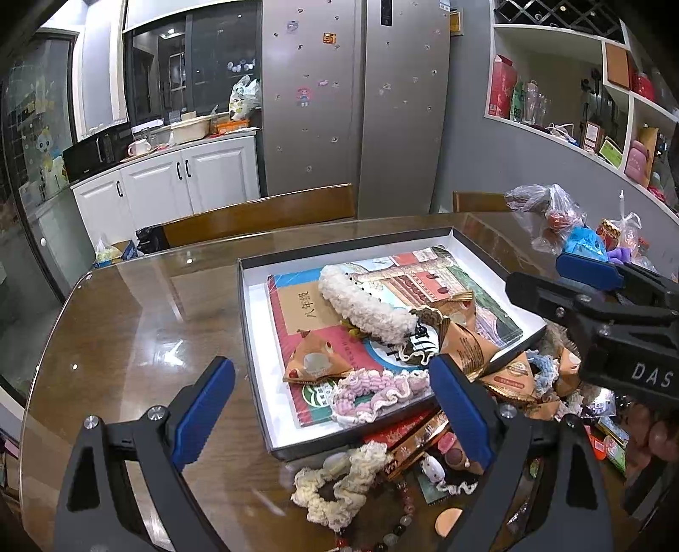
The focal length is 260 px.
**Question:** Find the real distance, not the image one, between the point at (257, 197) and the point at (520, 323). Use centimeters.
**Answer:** About 155.5 centimetres

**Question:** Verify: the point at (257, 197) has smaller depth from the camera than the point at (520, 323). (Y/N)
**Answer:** N

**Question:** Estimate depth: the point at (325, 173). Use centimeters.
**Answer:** About 113.6 centimetres

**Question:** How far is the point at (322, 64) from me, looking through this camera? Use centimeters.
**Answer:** About 79.4 centimetres

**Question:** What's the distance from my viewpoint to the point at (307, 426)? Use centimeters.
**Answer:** About 18.0 centimetres

